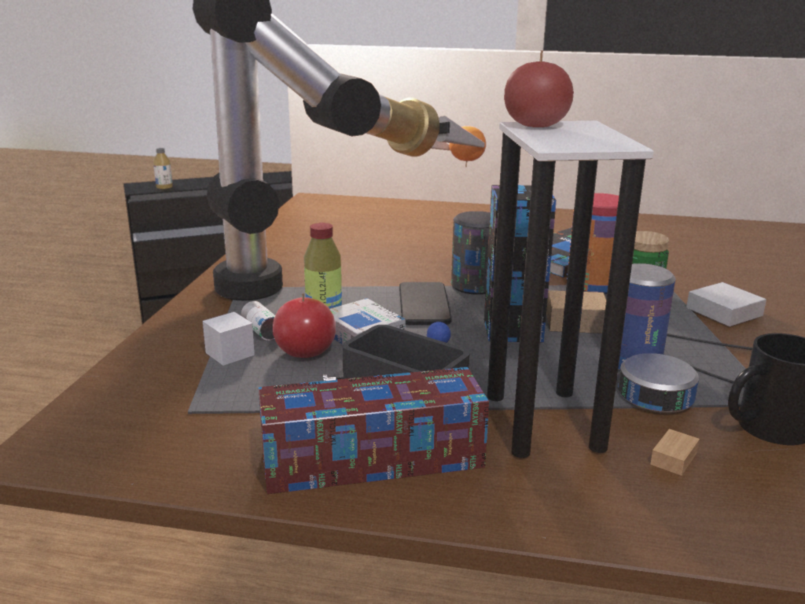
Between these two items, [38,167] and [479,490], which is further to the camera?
[38,167]

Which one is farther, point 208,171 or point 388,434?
point 208,171

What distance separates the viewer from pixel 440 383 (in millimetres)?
776

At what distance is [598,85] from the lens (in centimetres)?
150.5

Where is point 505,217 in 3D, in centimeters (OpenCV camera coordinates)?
(10.6, -8.6, 80.4)

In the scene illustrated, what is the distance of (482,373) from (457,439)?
0.673ft

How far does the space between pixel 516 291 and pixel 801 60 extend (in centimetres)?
83.2

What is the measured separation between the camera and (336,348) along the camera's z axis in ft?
3.309

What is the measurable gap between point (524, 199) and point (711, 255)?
0.560m

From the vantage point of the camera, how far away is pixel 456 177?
1.626m

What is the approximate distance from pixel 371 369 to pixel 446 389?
4.63 inches

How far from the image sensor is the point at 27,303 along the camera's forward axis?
336.9 cm

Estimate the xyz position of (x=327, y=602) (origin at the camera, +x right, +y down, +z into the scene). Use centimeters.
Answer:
(-17.3, 69.1, 180.8)

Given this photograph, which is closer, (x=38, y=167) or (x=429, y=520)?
(x=429, y=520)

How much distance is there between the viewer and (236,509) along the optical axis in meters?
0.713

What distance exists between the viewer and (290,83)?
1.057 m

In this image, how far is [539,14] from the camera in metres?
3.066
